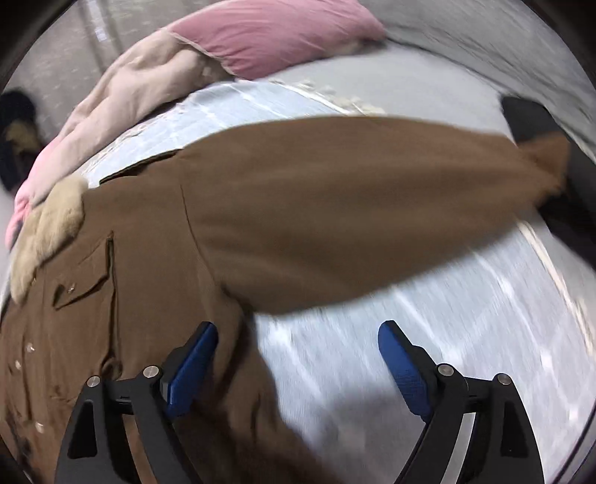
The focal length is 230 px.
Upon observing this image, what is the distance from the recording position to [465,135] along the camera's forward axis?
20.7 centimetres

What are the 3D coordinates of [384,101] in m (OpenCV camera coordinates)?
(0.128, -0.237, 0.263)

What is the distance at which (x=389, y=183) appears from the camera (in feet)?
0.479

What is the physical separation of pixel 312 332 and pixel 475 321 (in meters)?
0.103

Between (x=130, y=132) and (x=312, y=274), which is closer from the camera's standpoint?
(x=312, y=274)

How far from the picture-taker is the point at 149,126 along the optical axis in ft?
1.210

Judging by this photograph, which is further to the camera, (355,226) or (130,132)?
(130,132)

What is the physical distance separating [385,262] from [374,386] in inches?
2.86

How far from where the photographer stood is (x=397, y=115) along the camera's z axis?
237mm

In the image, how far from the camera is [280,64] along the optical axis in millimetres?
403

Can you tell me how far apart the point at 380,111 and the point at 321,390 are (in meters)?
0.315

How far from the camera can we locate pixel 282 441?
92 mm

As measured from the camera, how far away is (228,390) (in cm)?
10.6

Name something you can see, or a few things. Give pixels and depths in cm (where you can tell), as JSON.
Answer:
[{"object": "pink pillow", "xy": [279, 33]}, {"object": "pale pink padded coat", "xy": [123, 111]}, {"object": "pale blue-white quilted cover", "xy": [447, 335], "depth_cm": 10.9}]

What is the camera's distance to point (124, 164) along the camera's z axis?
28.6 centimetres

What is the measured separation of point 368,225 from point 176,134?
34.9 cm

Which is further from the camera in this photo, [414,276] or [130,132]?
[130,132]

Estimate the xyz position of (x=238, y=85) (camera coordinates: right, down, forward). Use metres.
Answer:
(-0.110, -0.325, 0.323)
